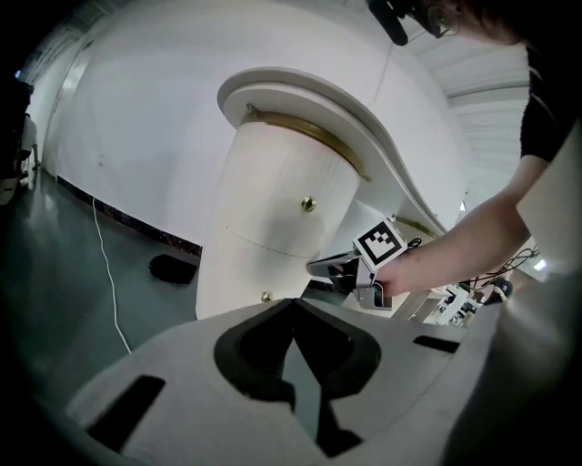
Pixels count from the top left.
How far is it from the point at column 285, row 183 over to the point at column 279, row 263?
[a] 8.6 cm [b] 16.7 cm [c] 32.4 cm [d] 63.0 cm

[b] 16.7 cm

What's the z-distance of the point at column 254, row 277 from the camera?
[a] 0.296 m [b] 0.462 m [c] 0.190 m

[a] 0.296 m

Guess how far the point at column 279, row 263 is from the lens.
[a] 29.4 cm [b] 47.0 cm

[a] 29.4 cm

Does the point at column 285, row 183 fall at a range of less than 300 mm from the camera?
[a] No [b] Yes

[b] Yes

